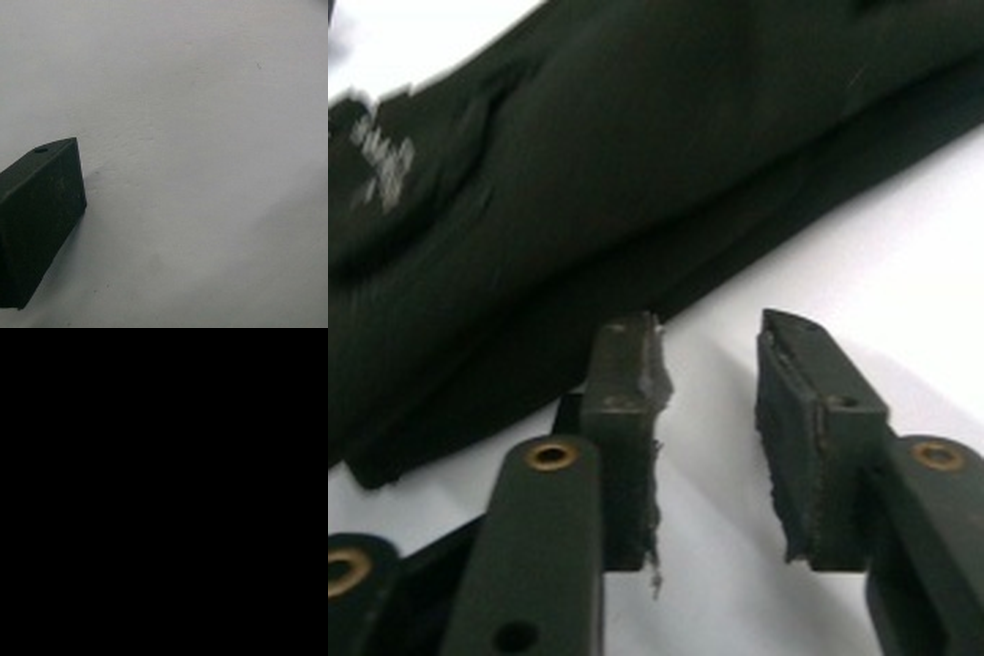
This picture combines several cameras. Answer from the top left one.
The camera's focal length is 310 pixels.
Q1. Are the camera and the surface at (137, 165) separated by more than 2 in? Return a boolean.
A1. true

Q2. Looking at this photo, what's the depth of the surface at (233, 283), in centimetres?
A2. 8.8 cm

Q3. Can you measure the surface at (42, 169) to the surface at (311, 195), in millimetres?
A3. 79 mm

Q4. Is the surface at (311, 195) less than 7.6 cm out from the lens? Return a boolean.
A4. false

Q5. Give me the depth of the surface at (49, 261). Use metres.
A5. 0.077 m

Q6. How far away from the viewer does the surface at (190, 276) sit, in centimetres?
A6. 9.0 cm

